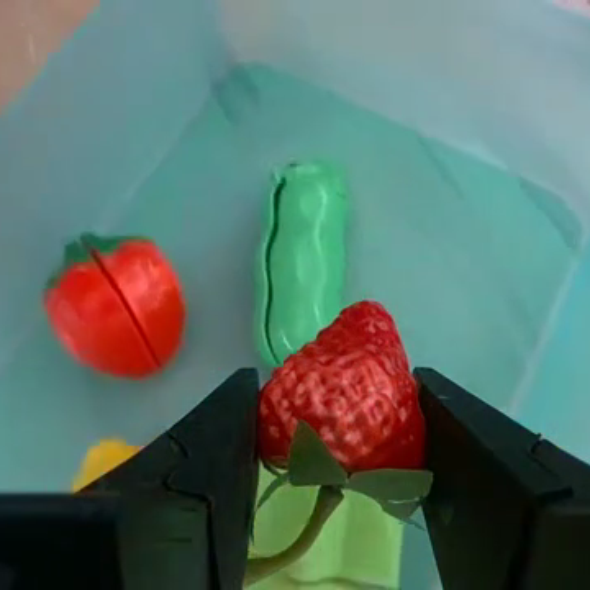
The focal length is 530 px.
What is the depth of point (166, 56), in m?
0.20
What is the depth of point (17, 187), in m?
0.16
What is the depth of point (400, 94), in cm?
21.8
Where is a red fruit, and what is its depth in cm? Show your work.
Location: (343, 385)
Edges: (261, 394), (415, 383)
Span in pixels = √((415 − 261)² + (394 − 383)²) = 154 px
True span ≈ 2.7 cm
Distance from the camera = focal length × true span ÷ span in pixels = 530 × 2.7 ÷ 154 = 9.3 cm
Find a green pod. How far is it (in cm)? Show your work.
Location: (300, 279)
Edges: (258, 262), (345, 267)
Span in pixels = √((345 − 258)² + (267 − 262)²) = 87 px
True span ≈ 2.9 cm
Distance from the camera = focal length × true span ÷ span in pixels = 530 × 2.9 ÷ 87 = 17.7 cm
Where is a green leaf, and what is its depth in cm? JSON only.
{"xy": [384, 484], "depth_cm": 8.4}
